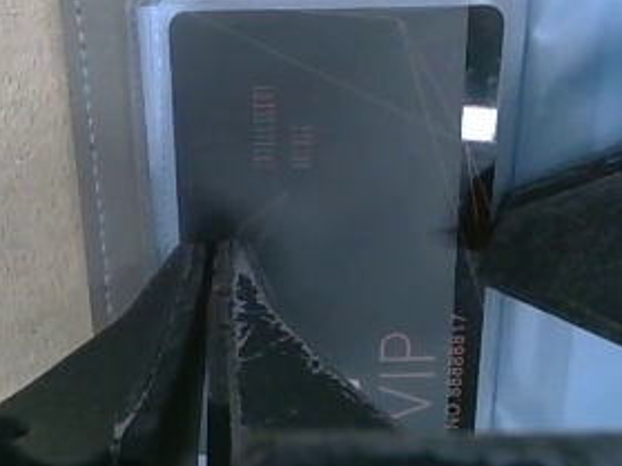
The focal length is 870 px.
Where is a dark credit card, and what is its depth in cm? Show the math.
Position in the image: (319, 152)
Edge pixels: (181, 219), (464, 219)
Size in the image = 464 - 181 = 283 px
Actual size ~ 5.1 cm
Depth = focal length * actual size / size in the image = 870 * 5.1 / 283 = 15.7 cm
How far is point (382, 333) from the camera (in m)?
0.163
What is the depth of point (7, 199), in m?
0.149
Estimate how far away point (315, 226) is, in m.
0.154
